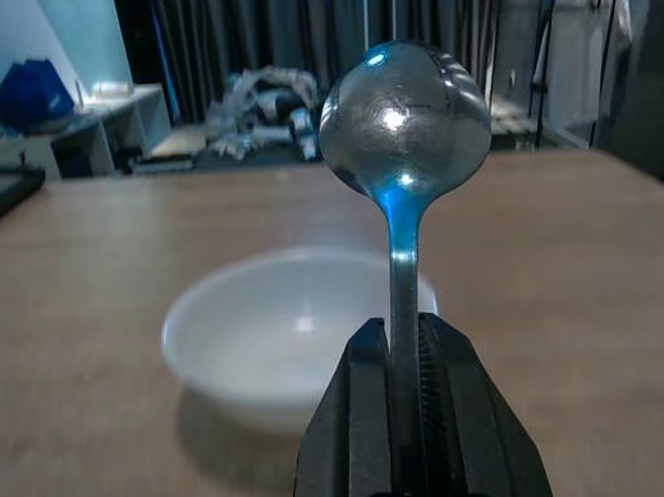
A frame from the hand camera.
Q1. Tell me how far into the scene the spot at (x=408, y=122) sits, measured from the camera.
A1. I'd say 123 millimeters.

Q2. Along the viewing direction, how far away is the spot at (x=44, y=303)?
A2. It's roughly 431 millimeters from the lens.

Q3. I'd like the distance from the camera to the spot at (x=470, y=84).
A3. It's roughly 132 millimeters from the lens.

